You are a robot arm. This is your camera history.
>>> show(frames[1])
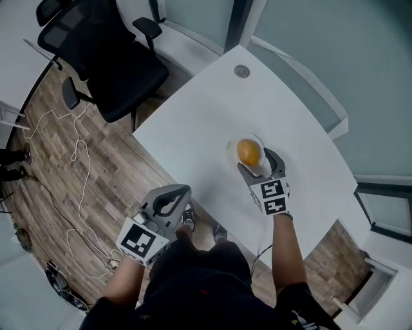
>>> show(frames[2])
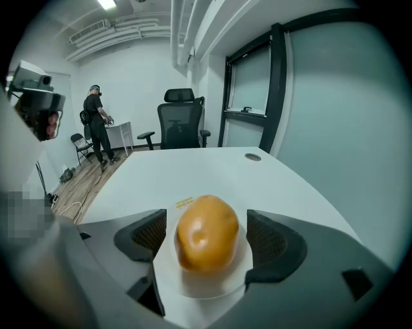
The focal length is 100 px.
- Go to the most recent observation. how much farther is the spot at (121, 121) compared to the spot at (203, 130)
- I'd say 97 centimeters.
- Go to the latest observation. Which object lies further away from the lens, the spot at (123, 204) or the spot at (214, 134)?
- The spot at (214, 134) is the farther one.
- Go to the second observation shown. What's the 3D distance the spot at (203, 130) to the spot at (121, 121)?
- Straight line: 238 centimeters.
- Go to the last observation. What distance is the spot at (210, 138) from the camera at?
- Approximately 167 centimeters.
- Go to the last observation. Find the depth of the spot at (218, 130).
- 161 centimeters from the camera.
